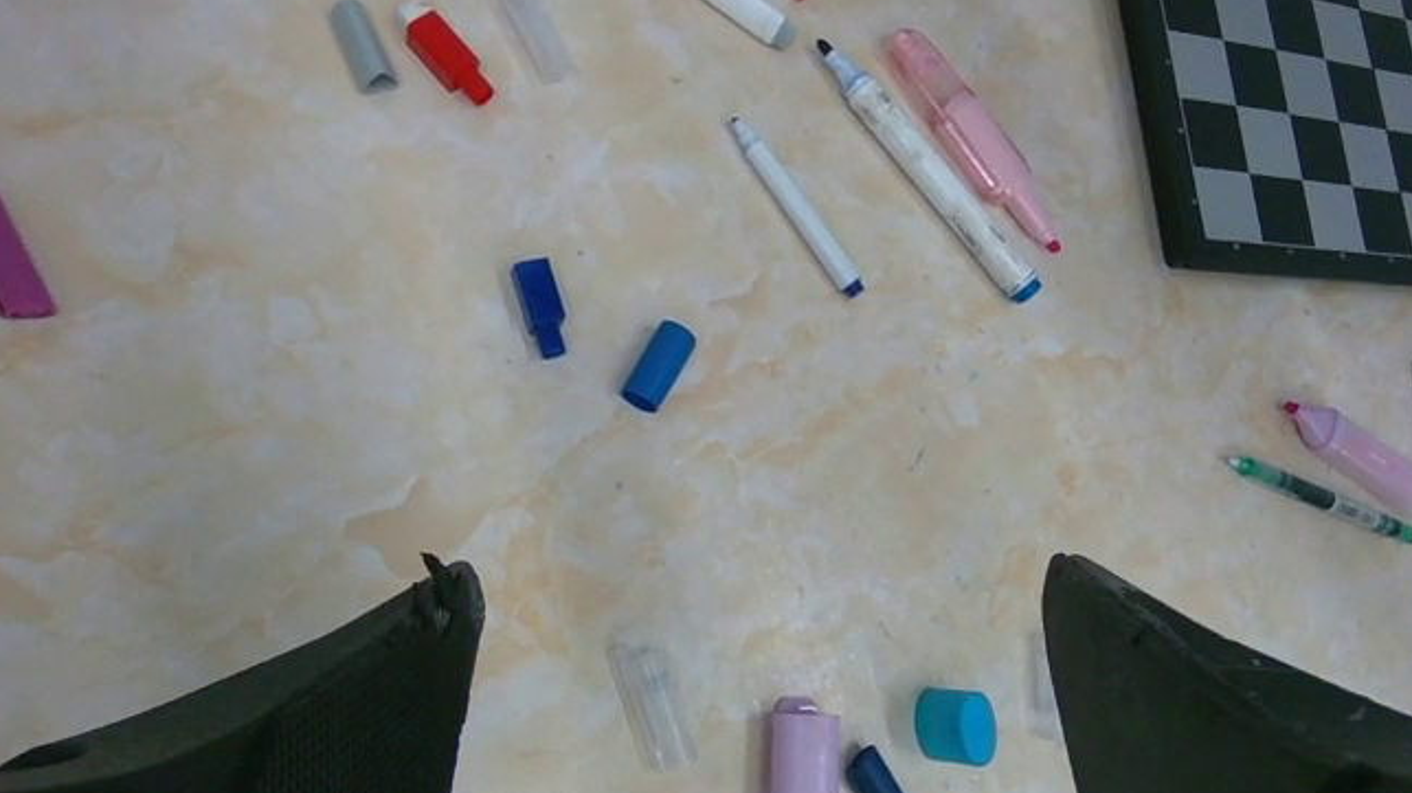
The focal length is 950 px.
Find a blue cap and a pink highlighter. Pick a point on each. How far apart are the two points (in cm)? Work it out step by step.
Blue cap: pixel (673, 345), depth ≈ 33.6 cm
Pink highlighter: pixel (976, 143), depth ≈ 40.6 cm
Difference across the image ≈ 15.5 cm
Depth difference = 40.6 − 33.6 = 7.0 cm
Straight-line distance = √(difference across the image² + depth difference²) = √(15.5² + 7.0²) = 17.0 cm
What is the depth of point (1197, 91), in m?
0.451
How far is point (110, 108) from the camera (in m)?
0.299
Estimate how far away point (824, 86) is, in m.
0.399
